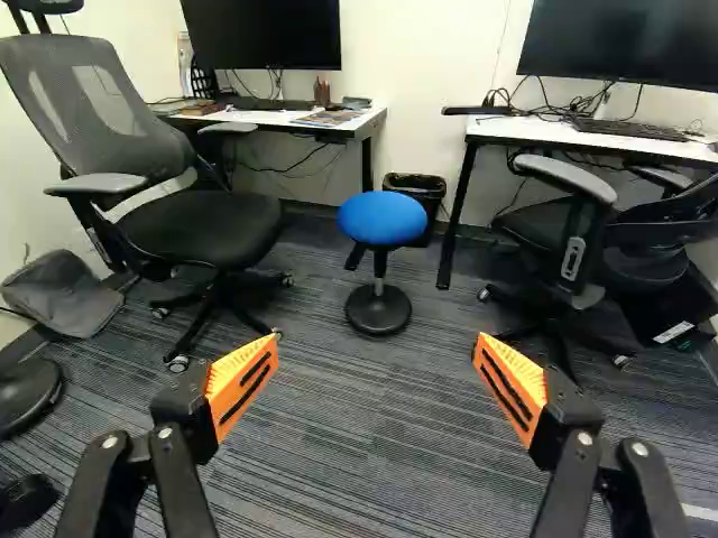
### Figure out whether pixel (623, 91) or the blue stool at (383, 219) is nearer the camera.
the blue stool at (383, 219)

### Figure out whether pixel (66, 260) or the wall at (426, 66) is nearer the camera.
pixel (66, 260)

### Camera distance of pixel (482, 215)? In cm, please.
176.2 centimetres

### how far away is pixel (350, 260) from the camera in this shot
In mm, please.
1649 millimetres

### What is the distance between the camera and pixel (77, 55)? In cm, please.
75.2 centimetres

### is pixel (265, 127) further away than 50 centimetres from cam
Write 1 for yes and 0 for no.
1

